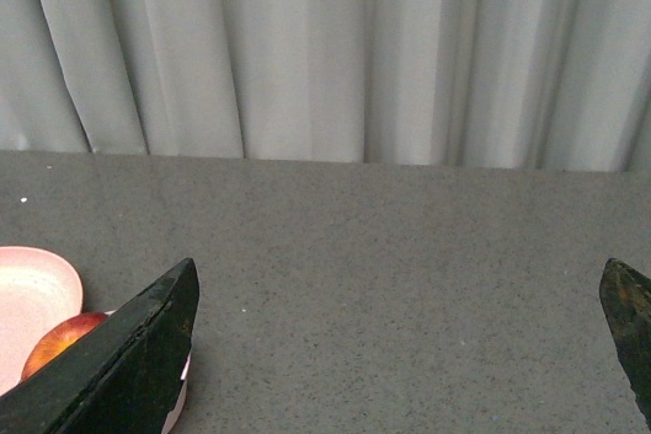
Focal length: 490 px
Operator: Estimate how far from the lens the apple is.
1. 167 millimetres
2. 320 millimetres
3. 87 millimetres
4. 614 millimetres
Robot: 2
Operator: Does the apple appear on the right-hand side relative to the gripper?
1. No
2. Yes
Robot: 1
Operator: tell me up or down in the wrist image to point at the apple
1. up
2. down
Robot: 2
